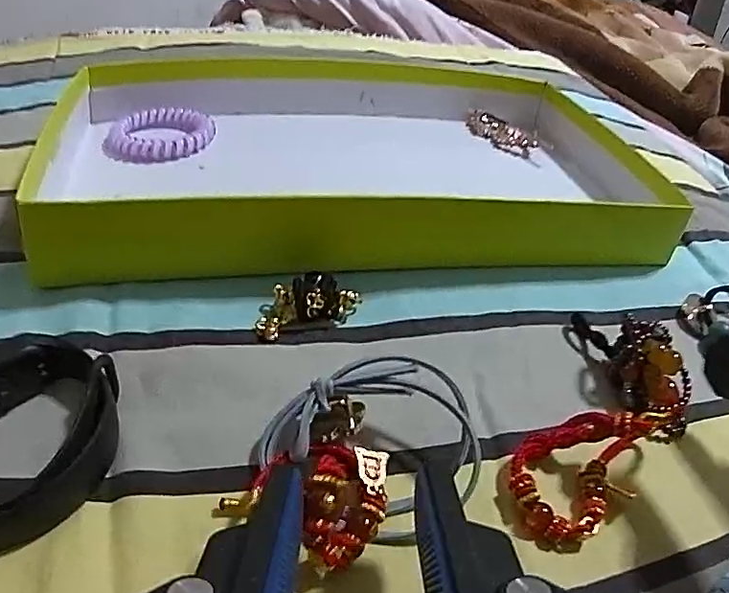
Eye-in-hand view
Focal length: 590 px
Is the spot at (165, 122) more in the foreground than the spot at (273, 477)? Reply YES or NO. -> NO.
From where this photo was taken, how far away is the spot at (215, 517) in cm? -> Approximately 13.4 cm.
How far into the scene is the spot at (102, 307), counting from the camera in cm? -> Approximately 18.2 cm.
